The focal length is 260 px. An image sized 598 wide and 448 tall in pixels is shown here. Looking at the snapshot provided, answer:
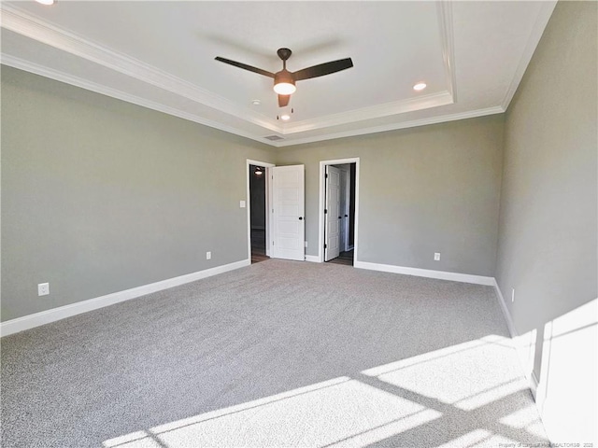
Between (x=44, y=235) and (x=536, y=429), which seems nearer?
(x=536, y=429)

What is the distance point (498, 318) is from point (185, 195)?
14.5 ft

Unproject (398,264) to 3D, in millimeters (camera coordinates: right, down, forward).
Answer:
(1793, 732, 4645)

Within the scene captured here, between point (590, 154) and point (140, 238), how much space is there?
4.24 meters

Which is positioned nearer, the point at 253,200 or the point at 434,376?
the point at 434,376

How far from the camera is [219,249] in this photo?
183 inches

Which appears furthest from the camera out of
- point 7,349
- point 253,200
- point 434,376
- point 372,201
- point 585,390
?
point 253,200

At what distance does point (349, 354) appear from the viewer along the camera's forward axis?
219 cm

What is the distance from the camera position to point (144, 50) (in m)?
2.57

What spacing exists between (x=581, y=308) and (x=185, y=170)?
437 cm

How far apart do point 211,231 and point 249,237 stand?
35.1 inches

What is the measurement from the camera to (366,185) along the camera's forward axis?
15.9 ft

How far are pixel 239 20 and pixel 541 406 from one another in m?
3.43

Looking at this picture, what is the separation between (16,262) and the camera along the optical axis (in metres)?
2.52

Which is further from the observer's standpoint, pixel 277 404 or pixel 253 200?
pixel 253 200

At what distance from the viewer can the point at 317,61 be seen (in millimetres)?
2764

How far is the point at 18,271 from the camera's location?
254 centimetres

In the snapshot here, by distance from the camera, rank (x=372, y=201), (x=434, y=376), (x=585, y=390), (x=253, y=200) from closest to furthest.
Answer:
(x=585, y=390) → (x=434, y=376) → (x=372, y=201) → (x=253, y=200)

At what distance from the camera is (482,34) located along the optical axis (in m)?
2.05

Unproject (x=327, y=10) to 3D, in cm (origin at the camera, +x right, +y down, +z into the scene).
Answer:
(22, -168, 202)

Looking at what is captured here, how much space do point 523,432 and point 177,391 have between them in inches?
82.3

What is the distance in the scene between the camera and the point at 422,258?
14.5ft

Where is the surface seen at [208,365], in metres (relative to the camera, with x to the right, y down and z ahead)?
(-0.71, 1.12, 2.04)
